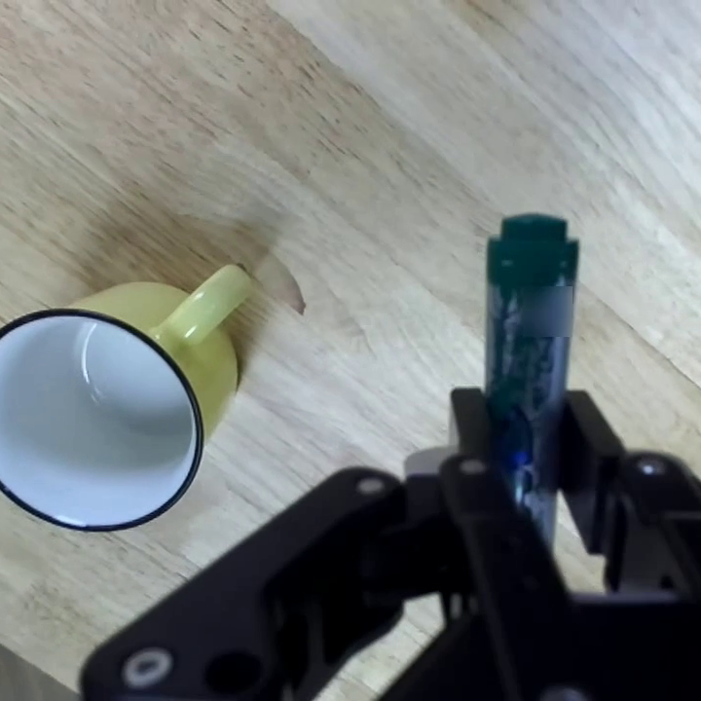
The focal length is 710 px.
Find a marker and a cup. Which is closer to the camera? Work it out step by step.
Marker: at (533, 254), depth ≈ 14.8 cm
Cup: at (100, 386), depth ≈ 36.0 cm
Comparison: 14.8 < 36.0
Closer to the camera: marker
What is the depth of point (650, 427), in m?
0.37
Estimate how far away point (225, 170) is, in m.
0.34
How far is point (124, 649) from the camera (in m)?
0.09
